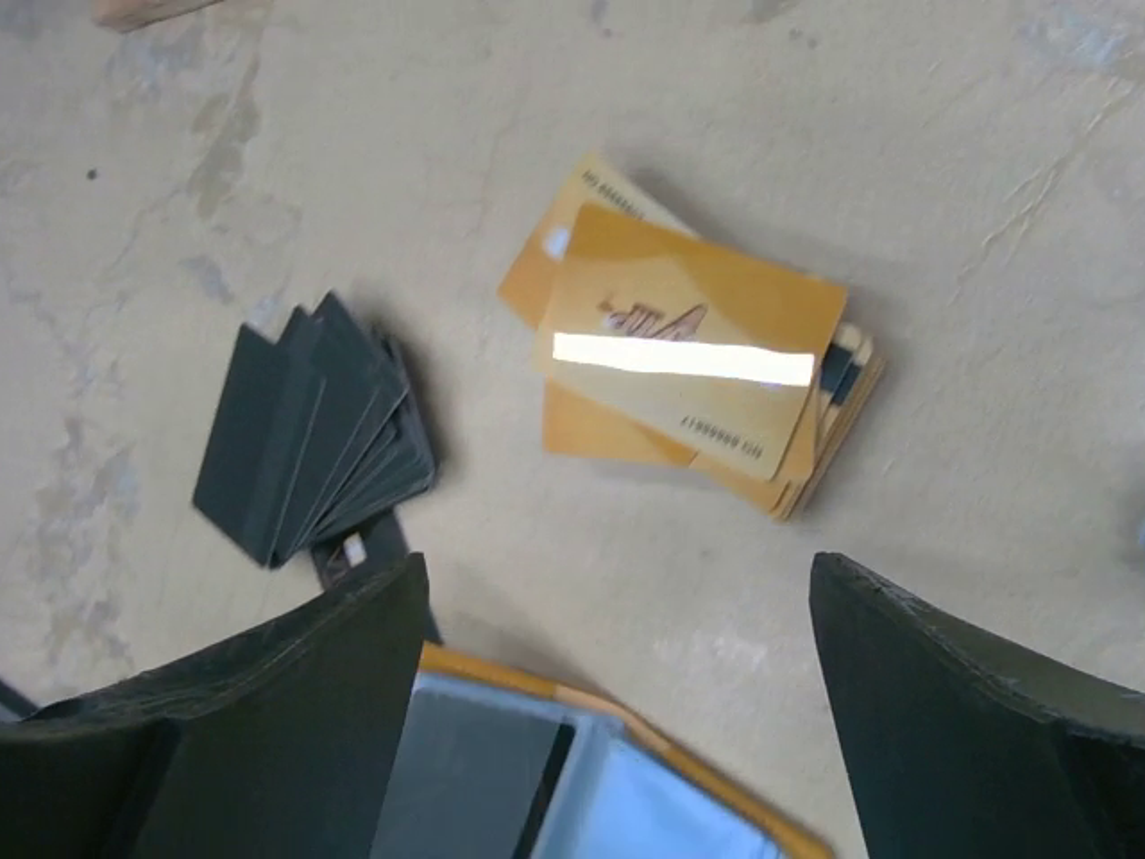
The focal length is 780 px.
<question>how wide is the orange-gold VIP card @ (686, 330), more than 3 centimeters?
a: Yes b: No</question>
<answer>a: Yes</answer>
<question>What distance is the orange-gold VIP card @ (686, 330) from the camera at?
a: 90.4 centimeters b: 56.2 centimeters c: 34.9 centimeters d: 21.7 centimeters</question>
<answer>d: 21.7 centimeters</answer>
